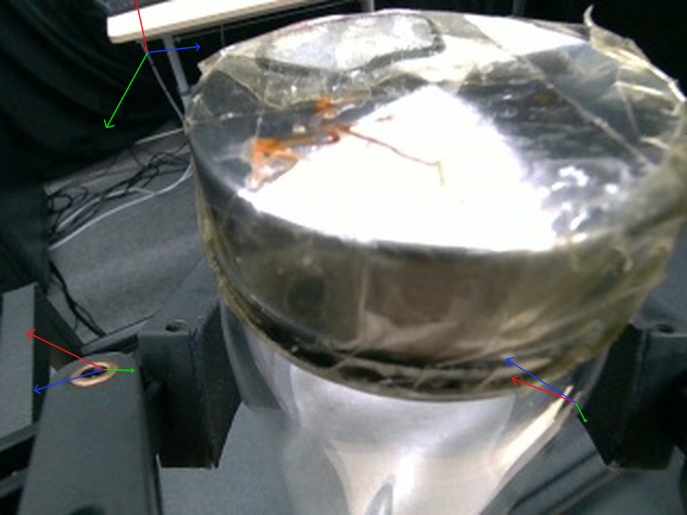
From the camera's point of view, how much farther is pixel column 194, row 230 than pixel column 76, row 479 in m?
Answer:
Roughly 1.655 meters.
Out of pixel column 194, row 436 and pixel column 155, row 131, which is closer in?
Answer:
Pixel column 194, row 436.
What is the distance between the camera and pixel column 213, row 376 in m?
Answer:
Roughly 0.080 meters.
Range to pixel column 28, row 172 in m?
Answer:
Roughly 1.853 meters.
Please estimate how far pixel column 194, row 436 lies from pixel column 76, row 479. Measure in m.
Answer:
Roughly 0.027 meters.
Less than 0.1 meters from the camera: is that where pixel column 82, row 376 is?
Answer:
Yes.
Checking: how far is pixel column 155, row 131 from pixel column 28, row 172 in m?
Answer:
Roughly 0.517 meters.
